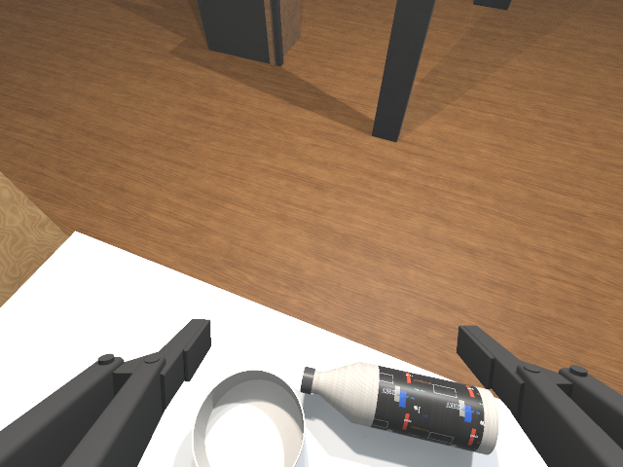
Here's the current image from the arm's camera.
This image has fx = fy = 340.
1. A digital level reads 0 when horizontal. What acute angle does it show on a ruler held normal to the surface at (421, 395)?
~82°
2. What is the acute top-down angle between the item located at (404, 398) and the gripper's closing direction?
~11°
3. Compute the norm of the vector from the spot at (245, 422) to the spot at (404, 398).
~19.3 centimeters
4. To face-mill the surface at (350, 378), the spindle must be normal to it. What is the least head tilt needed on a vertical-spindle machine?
~29°
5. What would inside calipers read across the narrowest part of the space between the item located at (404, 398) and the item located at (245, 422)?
~0.6 centimeters
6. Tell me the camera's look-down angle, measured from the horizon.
~56°
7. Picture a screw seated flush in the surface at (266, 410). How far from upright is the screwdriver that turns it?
~0°
